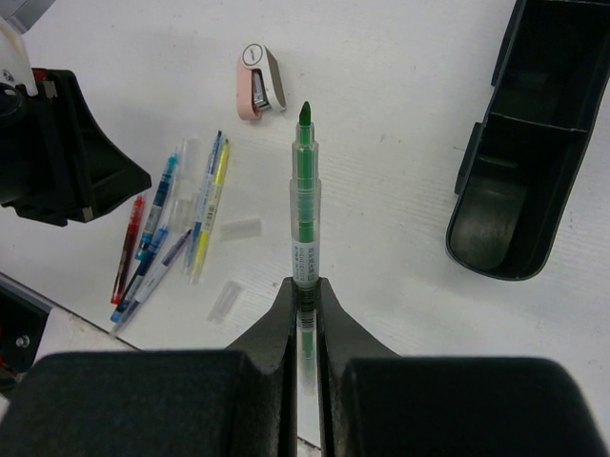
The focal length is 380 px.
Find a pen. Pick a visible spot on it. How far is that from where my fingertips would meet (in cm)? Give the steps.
Where the fingertips would meet: pixel (309, 279), depth ≈ 14.9 cm
Pen: pixel (166, 178), depth ≈ 38.5 cm
Forward = object depth - fingertip depth = 38.5 - 14.9 = 23.6 cm
Right of the fingertips ≈ -14.9 cm
Down from the fingertips ≈ -7.5 cm
Distance = √(forward² + right² + down²) = √(23.6² + (-14.9)² + (-7.5)²) = 28.9 cm
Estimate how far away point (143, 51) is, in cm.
41.7
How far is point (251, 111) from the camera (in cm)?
34.4
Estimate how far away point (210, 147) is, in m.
0.377
